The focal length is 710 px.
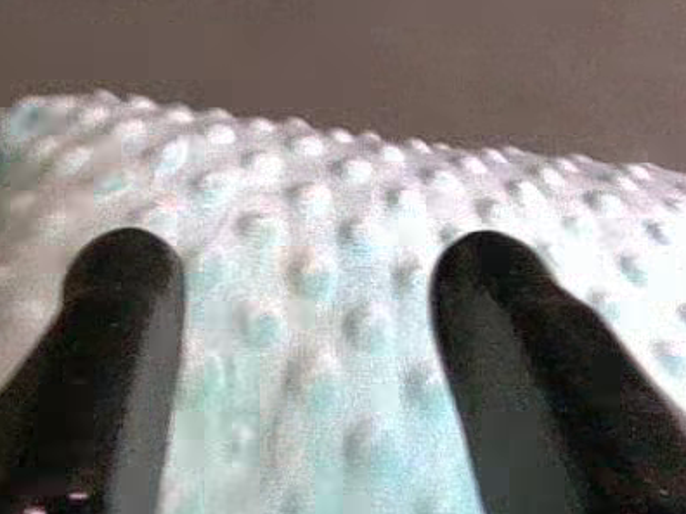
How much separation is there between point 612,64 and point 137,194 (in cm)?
31.0

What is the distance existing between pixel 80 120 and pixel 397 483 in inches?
5.80

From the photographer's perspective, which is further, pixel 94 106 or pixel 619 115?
pixel 619 115

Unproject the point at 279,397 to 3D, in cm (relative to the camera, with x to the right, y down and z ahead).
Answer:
(-1.3, 2.9, 14.8)

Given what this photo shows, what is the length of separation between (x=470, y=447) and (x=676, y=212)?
0.17m

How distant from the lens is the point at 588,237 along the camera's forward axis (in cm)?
21.4

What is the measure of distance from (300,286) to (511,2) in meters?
0.31

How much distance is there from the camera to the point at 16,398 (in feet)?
0.21

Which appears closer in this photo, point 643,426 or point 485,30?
point 643,426

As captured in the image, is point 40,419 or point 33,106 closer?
point 40,419

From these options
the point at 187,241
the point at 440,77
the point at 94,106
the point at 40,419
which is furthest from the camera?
the point at 440,77

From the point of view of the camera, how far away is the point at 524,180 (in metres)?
0.23

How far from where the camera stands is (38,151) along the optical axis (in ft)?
0.68

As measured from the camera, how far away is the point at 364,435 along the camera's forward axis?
0.15m

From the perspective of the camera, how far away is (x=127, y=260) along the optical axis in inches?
3.57

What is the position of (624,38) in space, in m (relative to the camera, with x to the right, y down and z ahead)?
(0.162, -0.127, 0.417)

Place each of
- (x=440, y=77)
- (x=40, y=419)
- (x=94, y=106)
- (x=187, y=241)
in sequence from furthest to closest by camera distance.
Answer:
(x=440, y=77) > (x=94, y=106) > (x=187, y=241) > (x=40, y=419)

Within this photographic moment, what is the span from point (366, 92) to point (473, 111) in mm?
55

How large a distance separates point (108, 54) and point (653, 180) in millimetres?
242

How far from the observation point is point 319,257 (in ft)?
0.56

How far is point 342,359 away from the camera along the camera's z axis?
15.4 cm

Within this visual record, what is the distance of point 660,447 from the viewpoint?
0.07m

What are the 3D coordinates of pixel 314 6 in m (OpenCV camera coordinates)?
(-0.016, -0.137, 0.375)
